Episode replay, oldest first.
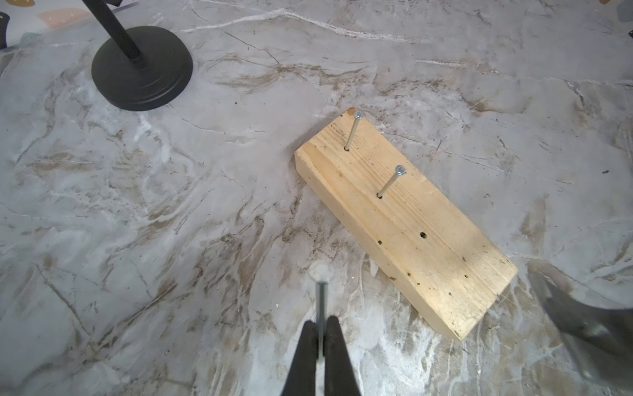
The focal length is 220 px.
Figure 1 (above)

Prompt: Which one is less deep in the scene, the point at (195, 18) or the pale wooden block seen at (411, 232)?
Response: pale wooden block seen at (411, 232)

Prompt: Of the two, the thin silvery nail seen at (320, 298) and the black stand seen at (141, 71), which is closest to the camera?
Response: thin silvery nail

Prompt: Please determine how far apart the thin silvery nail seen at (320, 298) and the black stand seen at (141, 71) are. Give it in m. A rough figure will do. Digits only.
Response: 0.31

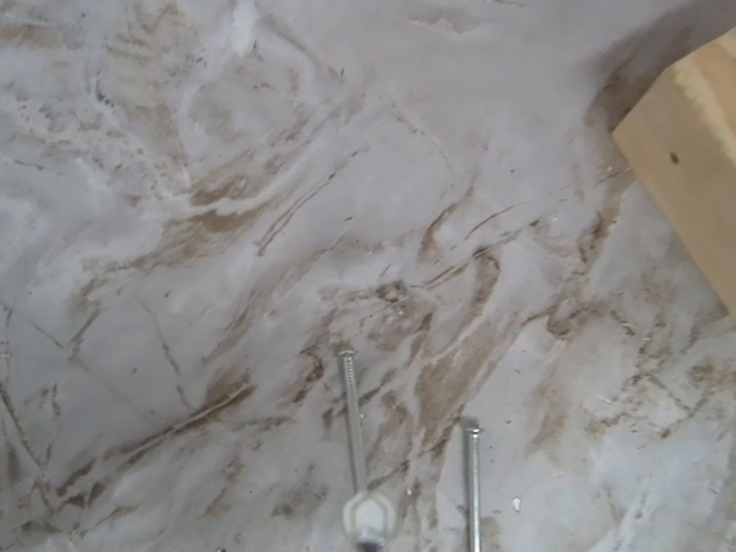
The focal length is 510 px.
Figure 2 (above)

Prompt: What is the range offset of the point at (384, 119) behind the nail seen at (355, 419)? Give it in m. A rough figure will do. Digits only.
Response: 0.03

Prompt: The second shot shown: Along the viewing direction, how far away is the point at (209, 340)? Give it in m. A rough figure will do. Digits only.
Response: 0.18

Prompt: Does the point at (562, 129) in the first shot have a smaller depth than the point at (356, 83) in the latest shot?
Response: nope

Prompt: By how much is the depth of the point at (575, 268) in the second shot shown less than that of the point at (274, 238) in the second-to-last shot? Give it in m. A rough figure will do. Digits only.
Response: 0.04

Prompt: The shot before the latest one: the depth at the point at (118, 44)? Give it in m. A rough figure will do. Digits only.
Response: 0.24

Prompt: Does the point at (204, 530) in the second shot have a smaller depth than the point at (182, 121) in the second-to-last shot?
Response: yep

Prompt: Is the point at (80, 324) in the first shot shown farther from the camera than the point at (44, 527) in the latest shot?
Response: yep

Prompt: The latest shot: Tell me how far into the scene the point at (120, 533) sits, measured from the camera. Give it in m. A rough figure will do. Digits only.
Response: 0.17

